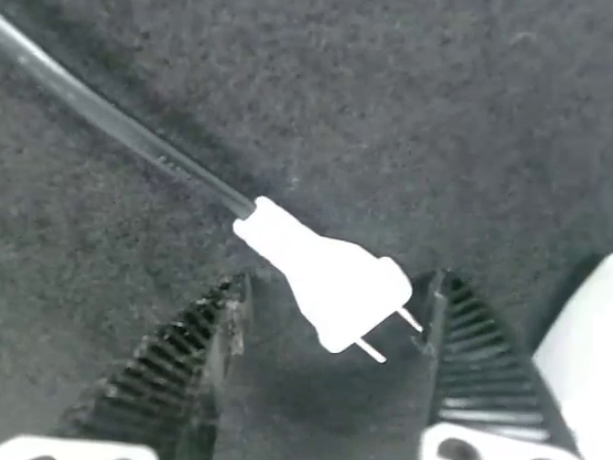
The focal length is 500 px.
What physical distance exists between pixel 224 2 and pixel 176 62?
14 millimetres

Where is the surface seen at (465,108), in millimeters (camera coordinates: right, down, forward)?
(34, -26, 108)

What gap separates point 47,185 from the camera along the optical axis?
4.12 inches

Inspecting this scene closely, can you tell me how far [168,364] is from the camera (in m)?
0.096

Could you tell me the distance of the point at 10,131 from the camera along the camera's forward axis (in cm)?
9.9

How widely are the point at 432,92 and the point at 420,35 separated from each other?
0.038 feet

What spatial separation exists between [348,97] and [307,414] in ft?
0.290

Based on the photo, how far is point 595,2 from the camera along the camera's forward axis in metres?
0.101

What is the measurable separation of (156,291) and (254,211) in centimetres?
3.2

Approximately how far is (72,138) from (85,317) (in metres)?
0.045

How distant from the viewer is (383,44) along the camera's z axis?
100mm

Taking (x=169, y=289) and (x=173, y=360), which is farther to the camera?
(x=169, y=289)

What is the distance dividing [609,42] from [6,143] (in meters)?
0.125

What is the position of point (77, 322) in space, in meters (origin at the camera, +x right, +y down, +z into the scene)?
(-0.056, 0.023, 0.121)

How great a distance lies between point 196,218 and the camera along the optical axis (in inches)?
4.41

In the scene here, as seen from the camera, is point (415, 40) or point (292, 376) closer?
point (415, 40)

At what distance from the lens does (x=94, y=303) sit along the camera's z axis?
119mm

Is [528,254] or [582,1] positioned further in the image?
[528,254]

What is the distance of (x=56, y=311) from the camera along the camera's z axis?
119 millimetres

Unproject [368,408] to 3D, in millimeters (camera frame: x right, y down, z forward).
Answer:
(18, 50, 144)

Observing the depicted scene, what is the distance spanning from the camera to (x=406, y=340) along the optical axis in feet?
0.440
